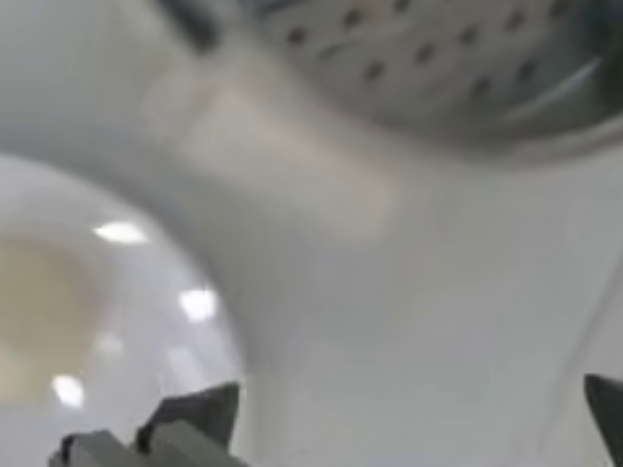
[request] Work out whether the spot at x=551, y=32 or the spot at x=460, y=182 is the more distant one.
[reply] The spot at x=460, y=182.
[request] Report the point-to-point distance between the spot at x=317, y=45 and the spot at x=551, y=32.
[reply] Approximately 11.5 centimeters.
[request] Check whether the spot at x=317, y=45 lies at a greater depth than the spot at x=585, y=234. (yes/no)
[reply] No.
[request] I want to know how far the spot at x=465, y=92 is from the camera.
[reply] Approximately 36.8 centimeters.
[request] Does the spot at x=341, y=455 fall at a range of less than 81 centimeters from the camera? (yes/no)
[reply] Yes.
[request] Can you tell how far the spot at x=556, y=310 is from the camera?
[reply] Approximately 58.2 centimeters.
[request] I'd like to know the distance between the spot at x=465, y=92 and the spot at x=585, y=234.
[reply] Approximately 25.3 centimeters.
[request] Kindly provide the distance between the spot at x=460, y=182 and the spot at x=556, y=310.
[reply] Approximately 12.0 centimeters.
